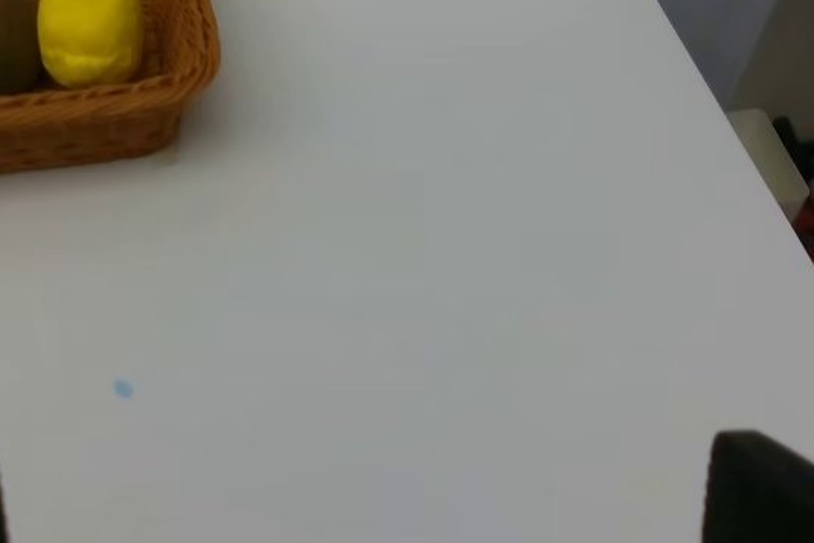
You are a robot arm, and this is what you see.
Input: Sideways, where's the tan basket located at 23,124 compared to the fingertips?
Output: 6.3 in to the left.
